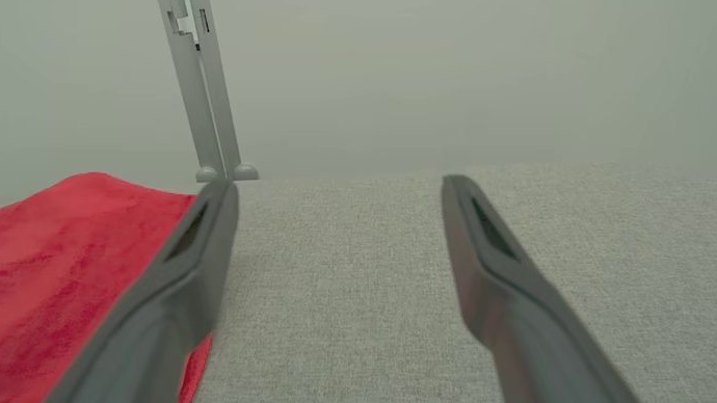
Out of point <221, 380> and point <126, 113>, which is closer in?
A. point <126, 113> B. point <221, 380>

B

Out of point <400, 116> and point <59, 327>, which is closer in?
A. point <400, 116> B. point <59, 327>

B

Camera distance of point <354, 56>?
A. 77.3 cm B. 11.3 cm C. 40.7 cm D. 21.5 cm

A

